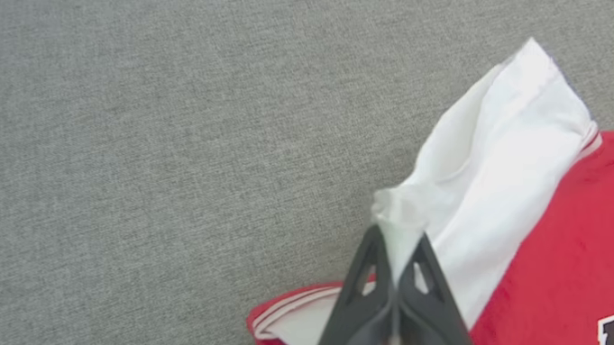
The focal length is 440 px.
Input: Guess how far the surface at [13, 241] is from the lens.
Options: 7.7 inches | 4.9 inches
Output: 7.7 inches
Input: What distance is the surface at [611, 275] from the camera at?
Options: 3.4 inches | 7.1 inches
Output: 7.1 inches
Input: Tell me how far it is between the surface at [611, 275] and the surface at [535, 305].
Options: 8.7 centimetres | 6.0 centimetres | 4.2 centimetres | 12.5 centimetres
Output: 4.2 centimetres
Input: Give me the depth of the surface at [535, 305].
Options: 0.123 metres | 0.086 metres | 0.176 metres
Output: 0.176 metres
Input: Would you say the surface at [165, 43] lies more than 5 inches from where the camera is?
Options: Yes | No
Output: Yes
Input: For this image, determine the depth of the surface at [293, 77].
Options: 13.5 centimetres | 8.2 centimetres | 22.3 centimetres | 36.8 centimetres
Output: 22.3 centimetres
